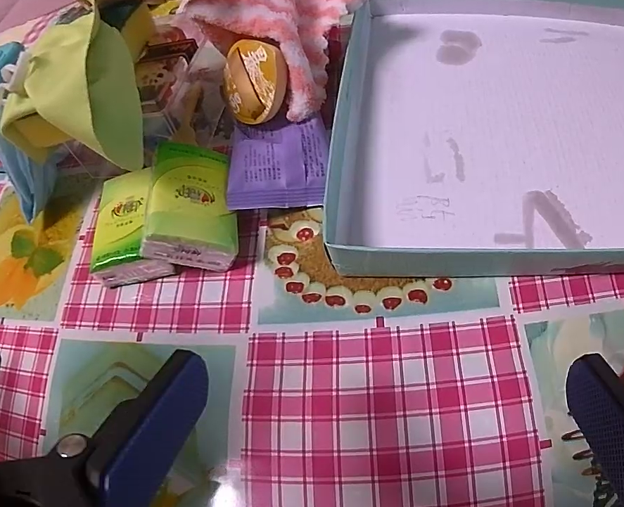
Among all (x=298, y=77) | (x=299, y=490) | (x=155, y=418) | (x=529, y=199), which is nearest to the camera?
(x=155, y=418)

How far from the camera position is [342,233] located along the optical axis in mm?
209

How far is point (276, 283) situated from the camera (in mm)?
217

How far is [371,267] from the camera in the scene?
19.4cm

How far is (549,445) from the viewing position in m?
0.146

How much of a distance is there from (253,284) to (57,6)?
2.195ft

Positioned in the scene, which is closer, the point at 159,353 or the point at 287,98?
the point at 159,353

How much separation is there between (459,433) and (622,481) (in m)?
0.099

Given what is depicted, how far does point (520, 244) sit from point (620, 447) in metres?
0.142

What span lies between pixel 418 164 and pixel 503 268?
3.14 inches

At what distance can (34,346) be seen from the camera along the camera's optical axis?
0.733 feet

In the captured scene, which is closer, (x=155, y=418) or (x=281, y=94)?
(x=155, y=418)

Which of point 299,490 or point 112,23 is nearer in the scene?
point 299,490

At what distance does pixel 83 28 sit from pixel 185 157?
93mm

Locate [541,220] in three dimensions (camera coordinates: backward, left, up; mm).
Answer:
(-198, -116, 16)

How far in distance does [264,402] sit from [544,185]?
17.9 centimetres

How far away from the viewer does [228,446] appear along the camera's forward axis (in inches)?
6.93

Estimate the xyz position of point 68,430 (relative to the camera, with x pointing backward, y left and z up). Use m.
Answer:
(-0.192, 0.134, -0.095)

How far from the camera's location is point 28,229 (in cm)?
27.5

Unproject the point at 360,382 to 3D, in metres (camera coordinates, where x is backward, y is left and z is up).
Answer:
(-0.181, -0.020, -0.056)

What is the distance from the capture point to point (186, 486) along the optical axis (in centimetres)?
17.0

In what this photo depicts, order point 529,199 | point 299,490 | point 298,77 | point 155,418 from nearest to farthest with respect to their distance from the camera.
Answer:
1. point 155,418
2. point 299,490
3. point 529,199
4. point 298,77

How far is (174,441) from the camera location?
3.60 inches
